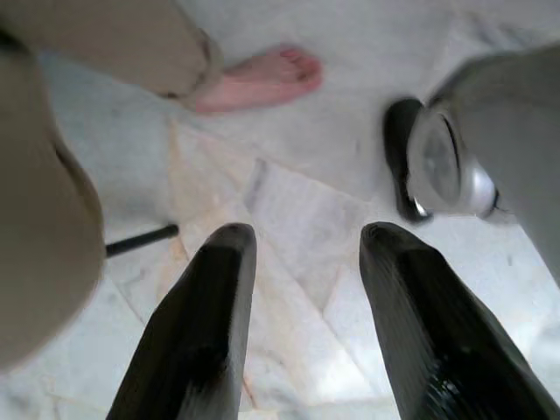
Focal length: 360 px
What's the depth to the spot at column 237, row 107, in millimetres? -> 585 millimetres
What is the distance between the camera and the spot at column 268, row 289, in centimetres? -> 66.3 centimetres
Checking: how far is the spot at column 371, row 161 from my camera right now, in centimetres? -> 59.4 centimetres
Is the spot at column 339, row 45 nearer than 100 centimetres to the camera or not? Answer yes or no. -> yes
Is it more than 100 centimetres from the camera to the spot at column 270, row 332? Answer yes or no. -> no
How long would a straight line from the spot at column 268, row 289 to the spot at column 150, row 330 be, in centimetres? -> 61.3 centimetres
